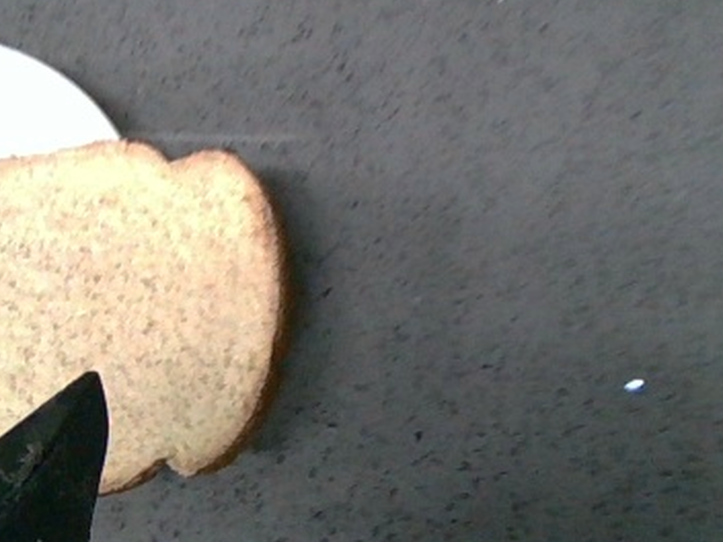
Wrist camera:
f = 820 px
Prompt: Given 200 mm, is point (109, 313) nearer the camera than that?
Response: no

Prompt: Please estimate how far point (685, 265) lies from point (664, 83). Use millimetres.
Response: Roughly 68 mm in a straight line.

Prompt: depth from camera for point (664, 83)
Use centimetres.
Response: 28.6 cm.

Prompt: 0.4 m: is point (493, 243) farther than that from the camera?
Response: no

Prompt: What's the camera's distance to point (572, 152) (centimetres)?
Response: 27.9 cm or so.

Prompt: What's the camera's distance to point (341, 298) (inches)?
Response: I'd say 10.6 in.

